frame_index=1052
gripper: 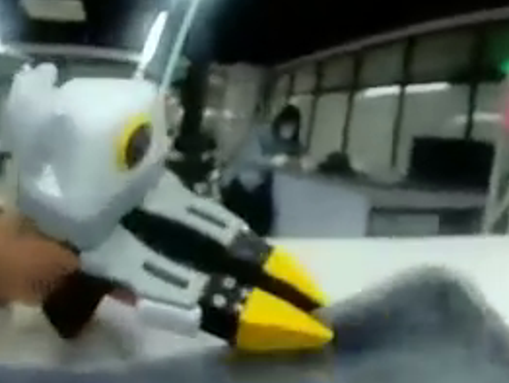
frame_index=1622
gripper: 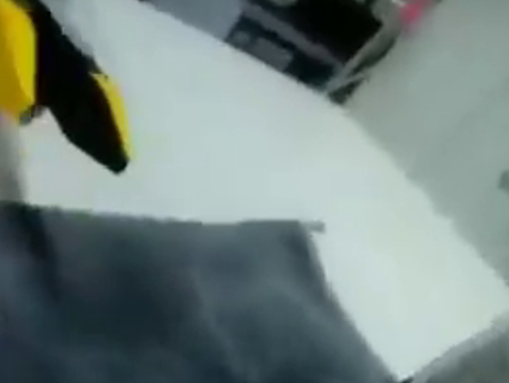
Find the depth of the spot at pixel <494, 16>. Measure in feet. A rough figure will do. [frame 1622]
7 ft

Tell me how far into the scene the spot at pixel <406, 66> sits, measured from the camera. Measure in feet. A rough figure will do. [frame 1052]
14 ft

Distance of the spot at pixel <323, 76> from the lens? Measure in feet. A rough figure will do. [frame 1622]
9 ft

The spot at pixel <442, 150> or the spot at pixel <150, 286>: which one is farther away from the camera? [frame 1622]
the spot at pixel <442, 150>

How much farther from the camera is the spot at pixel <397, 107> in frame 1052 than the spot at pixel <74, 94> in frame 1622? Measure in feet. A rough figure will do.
13 ft

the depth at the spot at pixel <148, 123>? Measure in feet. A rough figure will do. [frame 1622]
1 ft

